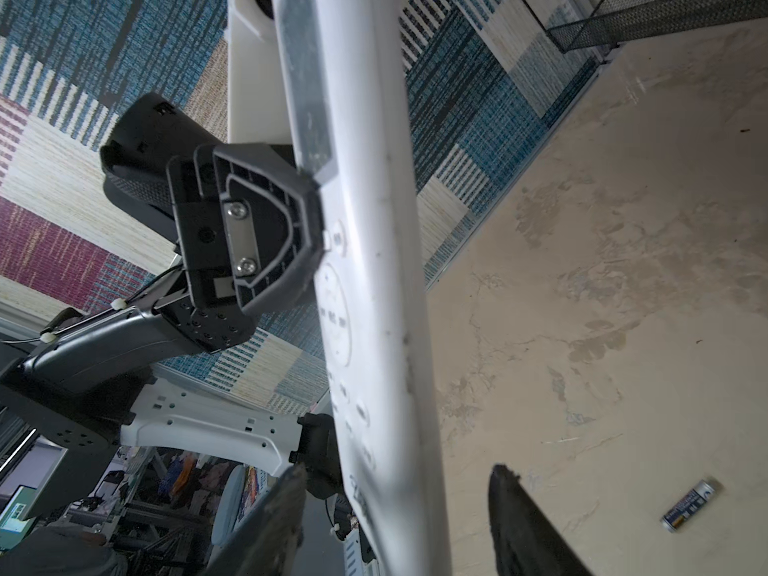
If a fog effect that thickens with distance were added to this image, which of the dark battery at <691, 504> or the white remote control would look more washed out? the dark battery
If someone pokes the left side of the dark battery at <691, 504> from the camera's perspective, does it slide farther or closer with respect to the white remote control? farther
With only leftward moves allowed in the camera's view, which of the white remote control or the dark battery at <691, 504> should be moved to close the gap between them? the dark battery
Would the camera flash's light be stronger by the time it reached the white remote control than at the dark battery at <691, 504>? yes
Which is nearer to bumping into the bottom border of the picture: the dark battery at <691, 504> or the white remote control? the dark battery
